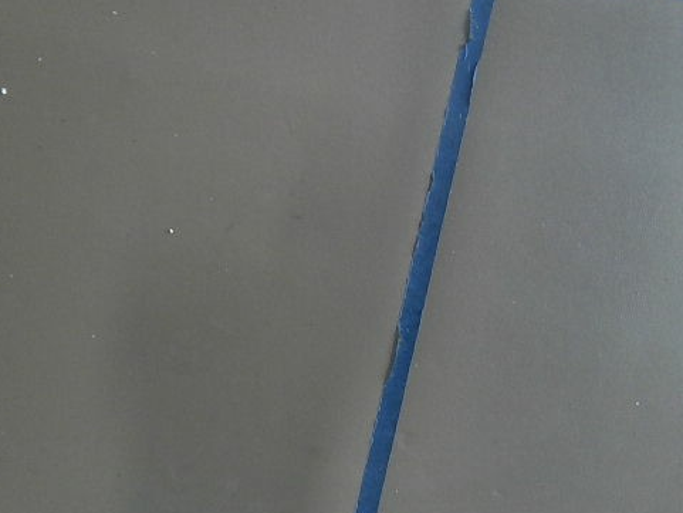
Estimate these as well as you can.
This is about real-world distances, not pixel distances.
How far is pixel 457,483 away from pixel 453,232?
4.6 inches
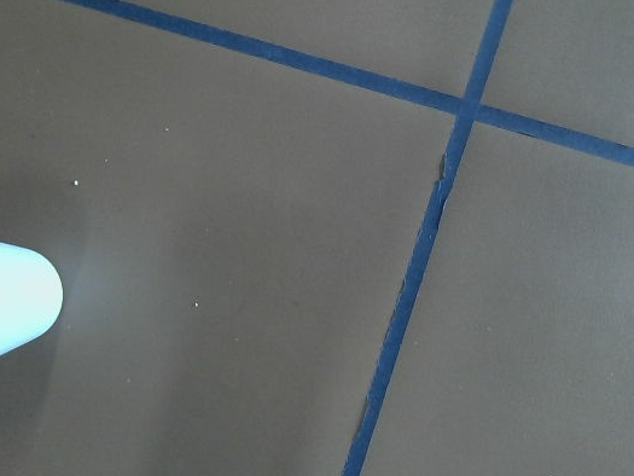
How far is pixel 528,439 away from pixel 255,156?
9.1 inches
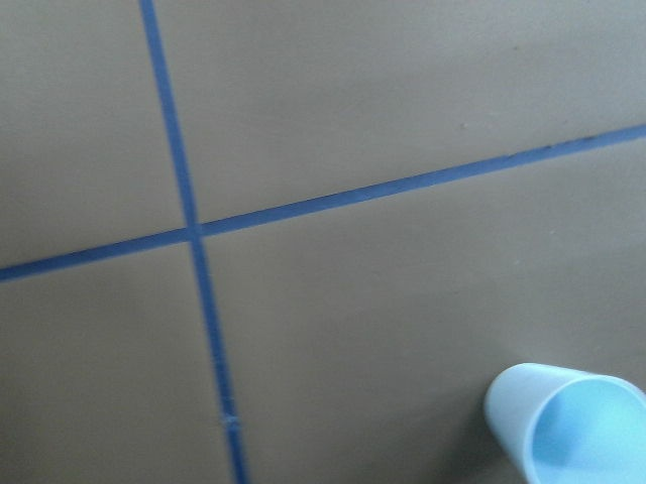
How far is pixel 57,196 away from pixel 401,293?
9.9 inches
